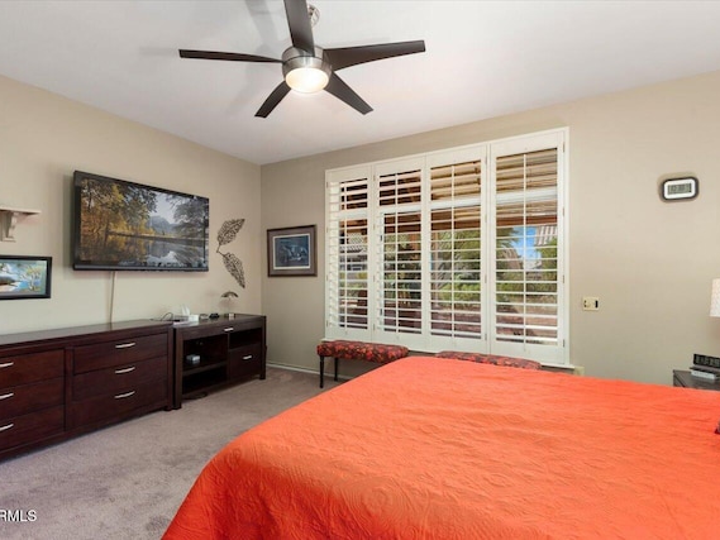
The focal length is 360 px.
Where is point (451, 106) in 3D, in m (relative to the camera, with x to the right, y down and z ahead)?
(0.80, -1.43, 3.17)

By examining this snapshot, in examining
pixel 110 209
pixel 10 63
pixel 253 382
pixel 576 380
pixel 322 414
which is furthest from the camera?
pixel 253 382

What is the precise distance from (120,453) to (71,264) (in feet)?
5.33

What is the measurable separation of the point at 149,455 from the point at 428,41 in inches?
129

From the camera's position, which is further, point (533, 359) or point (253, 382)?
point (253, 382)

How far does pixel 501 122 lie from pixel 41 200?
158 inches

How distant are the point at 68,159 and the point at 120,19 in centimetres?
152

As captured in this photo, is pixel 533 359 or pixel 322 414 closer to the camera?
pixel 322 414

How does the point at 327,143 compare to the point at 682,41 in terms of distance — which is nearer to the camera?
the point at 682,41

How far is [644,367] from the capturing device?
2.89m

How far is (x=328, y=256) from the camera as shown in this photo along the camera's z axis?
427 cm

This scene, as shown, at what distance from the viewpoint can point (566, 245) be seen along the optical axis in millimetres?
3099

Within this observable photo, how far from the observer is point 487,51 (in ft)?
7.82

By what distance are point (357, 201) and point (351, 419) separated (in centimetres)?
305

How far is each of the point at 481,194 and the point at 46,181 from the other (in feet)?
12.3

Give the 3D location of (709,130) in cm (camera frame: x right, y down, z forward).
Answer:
(256, -102, 269)

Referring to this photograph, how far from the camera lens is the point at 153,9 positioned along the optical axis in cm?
198

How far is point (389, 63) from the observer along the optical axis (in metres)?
2.51

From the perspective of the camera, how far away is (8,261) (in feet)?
8.58

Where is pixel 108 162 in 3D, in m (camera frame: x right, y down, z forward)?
(-2.32, -0.99, 3.25)

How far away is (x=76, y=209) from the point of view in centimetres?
291

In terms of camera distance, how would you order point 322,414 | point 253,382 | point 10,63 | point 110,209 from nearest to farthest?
point 322,414
point 10,63
point 110,209
point 253,382

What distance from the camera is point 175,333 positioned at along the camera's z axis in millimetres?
3242
